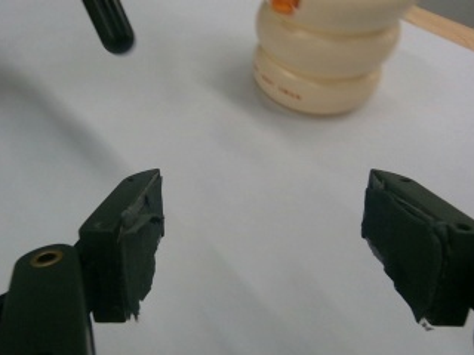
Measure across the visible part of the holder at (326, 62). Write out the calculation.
Actual span: about 9.2 cm
Edge pixels: (255, 57), (387, 57)
Apparent span = 387 - 255 = 132 px
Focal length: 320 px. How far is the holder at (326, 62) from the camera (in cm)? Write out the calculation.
Distance from the camera = focal length * actual span / apparent span = 320 * 9.2 / 132 = 22.3 cm
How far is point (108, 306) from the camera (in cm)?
7.0
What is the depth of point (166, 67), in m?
0.285
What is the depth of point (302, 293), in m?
0.166
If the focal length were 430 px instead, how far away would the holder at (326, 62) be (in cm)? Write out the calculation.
Distance from the camera = focal length * actual span / apparent span = 430 * 9.2 / 132 = 30.0 cm
